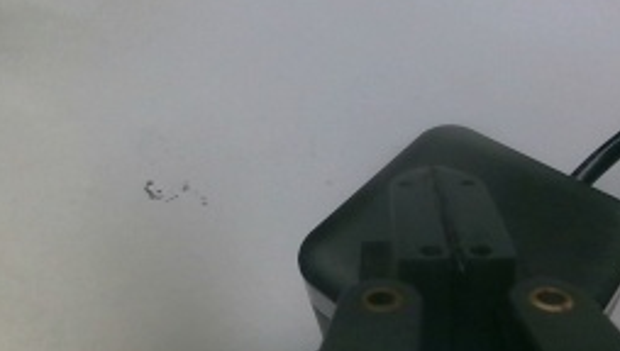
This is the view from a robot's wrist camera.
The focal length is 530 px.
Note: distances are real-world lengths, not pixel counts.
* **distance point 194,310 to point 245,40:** 16.1 centimeters
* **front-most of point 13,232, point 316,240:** point 316,240
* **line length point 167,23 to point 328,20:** 9.5 centimeters
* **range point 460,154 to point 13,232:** 18.3 centimeters
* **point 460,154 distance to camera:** 11.4 centimeters
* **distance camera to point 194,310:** 18.0 centimeters
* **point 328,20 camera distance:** 29.2 centimeters
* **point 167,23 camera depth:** 31.8 centimeters
